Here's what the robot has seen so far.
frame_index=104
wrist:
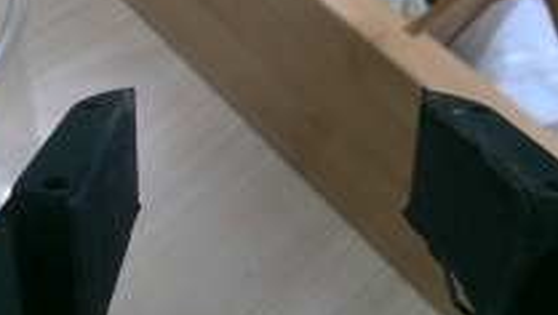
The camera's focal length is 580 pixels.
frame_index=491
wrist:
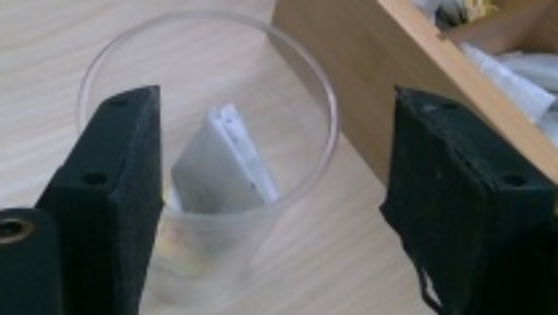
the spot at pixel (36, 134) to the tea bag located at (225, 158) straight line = 10.4 centimeters.
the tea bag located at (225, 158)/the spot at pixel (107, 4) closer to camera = The tea bag located at (225, 158).
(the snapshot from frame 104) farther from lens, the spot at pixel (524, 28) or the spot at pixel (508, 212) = The spot at pixel (524, 28).
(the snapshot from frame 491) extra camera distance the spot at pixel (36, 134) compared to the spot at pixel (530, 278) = 16.5 centimeters.
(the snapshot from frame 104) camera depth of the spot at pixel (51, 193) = 6.8 centimeters.
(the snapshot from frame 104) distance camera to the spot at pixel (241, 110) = 20.0 centimeters.
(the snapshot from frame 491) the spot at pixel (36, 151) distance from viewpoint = 24.4 centimeters.
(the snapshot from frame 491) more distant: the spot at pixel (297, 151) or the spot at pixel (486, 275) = The spot at pixel (297, 151).
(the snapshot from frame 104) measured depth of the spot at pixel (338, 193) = 18.4 centimeters.
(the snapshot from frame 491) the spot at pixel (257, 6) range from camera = 31.2 centimeters.
